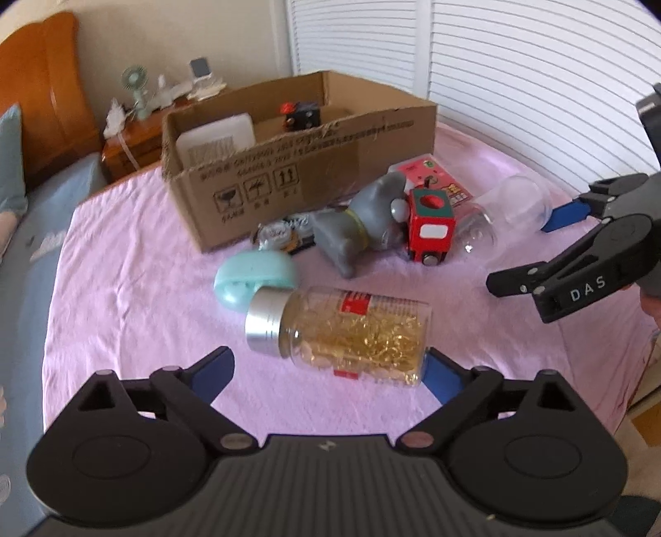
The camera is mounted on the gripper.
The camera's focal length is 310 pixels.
depth to the teal round case seen at [256, 277] ... 19cm
deeper of the open cardboard box seen at [305, 165] and the white container seen at [214, 141] ... the white container
sensor-to-grey elephant toy seen at [359, 218] distance ... 20cm
farther of the spot at pixel [324, 246] and the small dark toy seen at [301, 115] ... the small dark toy seen at [301, 115]
